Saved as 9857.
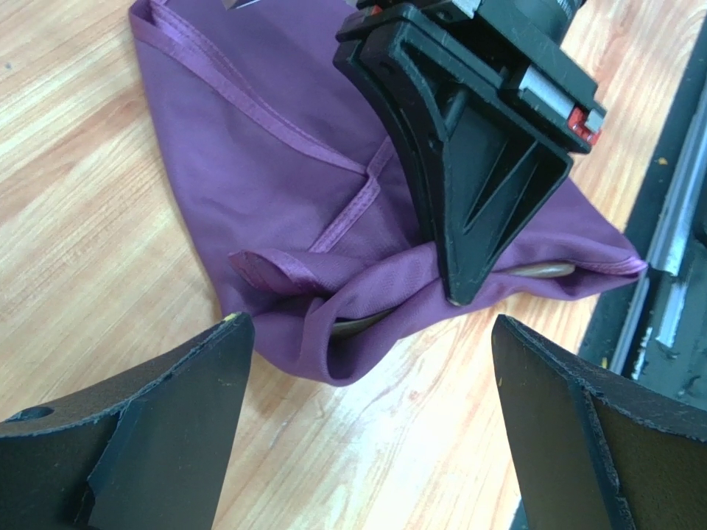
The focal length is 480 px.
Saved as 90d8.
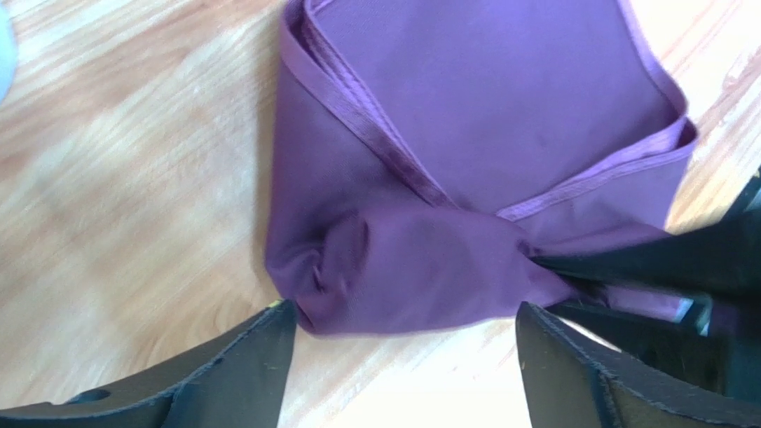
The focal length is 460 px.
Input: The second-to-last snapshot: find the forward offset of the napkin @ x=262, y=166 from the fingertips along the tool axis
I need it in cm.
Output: 11.2 cm
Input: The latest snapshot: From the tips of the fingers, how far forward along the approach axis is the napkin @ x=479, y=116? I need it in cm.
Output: 11.0 cm
